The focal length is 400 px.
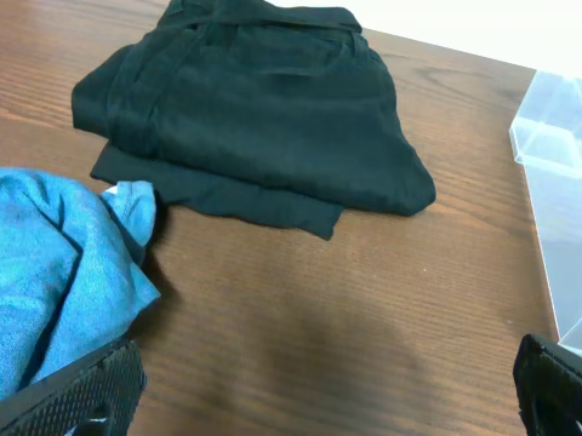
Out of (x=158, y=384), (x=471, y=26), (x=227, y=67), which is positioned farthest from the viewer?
(x=471, y=26)

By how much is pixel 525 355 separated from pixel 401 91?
0.405 meters

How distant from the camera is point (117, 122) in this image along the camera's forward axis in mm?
269

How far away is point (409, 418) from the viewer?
209mm

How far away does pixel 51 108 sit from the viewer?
1.148ft

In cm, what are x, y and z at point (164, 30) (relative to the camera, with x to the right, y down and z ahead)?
(-10.0, -14.9, 31.9)

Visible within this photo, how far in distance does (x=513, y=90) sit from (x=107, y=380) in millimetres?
549

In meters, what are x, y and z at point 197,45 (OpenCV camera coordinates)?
(-0.074, -0.138, 0.318)

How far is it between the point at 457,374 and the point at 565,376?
17.7 centimetres

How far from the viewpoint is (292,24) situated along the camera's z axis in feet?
1.175

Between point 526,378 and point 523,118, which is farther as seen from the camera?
point 523,118

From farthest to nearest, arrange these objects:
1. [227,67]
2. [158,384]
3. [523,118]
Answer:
[523,118]
[227,67]
[158,384]

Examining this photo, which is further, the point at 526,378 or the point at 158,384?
the point at 158,384

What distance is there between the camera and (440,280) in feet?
0.895

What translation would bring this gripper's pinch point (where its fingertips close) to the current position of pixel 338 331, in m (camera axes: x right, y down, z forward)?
(0.024, 0.036, 0.145)

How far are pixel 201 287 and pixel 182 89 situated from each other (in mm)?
144

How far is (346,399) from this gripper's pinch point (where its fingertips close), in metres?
0.138

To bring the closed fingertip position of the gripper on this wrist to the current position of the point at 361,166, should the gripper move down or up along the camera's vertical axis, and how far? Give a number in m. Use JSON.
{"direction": "up", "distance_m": 0.072}

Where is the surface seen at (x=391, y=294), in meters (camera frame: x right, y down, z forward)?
(0.068, 0.052, 0.261)

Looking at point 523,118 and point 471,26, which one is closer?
point 523,118

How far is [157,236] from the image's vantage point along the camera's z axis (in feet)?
0.892

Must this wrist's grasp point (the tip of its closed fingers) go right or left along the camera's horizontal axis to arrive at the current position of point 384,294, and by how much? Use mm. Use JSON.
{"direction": "right", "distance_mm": 57}

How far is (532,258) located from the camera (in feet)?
0.971

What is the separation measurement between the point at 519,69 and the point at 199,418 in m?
0.580

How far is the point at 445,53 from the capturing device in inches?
20.76

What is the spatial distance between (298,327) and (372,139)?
153 millimetres

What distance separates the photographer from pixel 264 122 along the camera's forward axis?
0.291 meters
